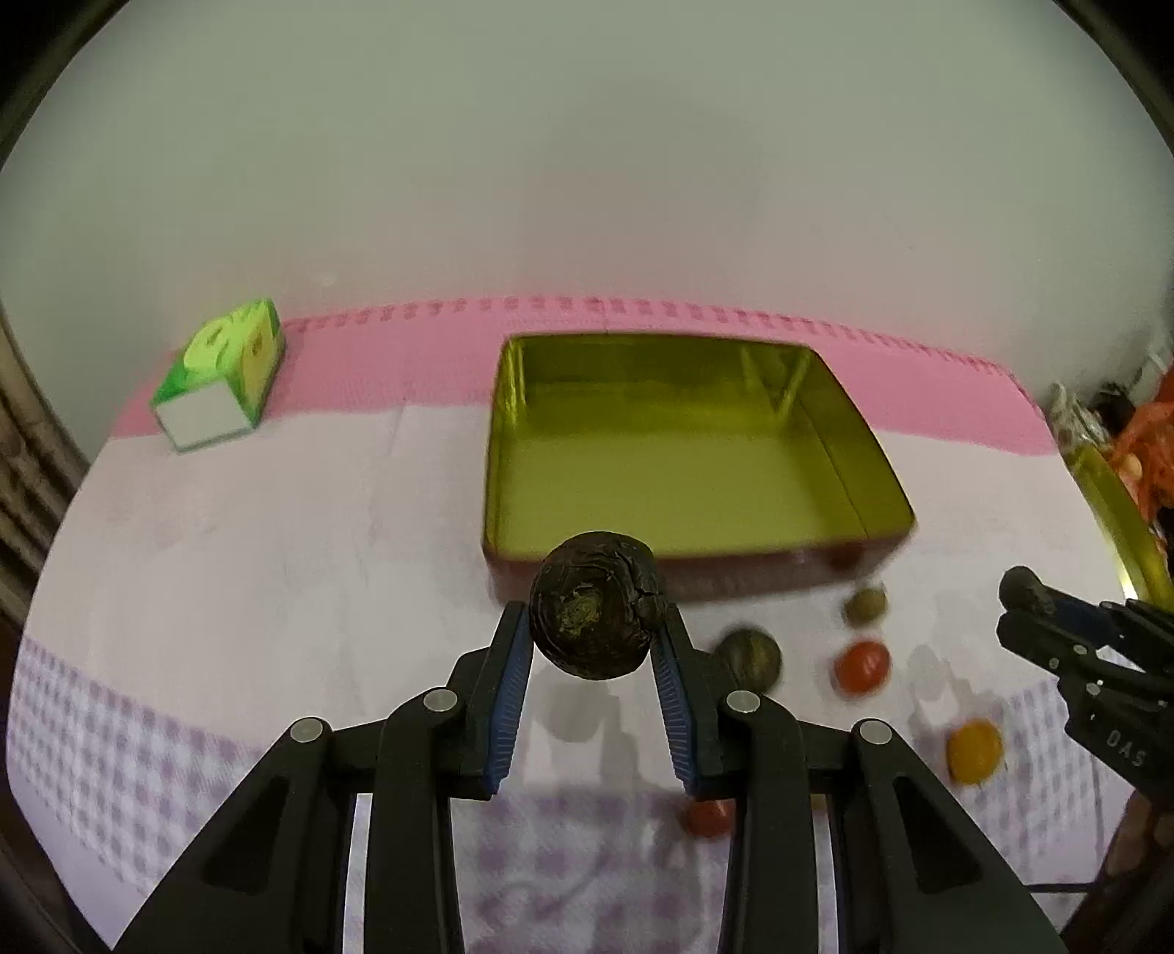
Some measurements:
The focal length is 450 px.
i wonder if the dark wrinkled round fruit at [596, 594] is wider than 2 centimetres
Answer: Yes
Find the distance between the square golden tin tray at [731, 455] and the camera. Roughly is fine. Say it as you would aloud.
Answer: Thirty centimetres
